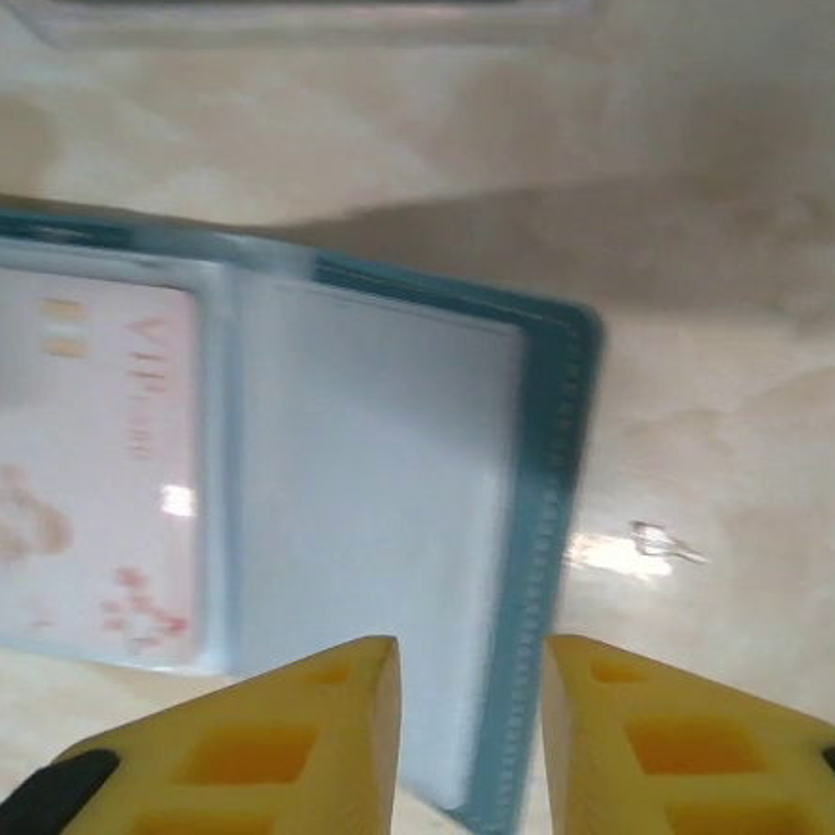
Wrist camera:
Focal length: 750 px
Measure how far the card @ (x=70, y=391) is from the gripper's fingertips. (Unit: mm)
The card is 103 mm away.
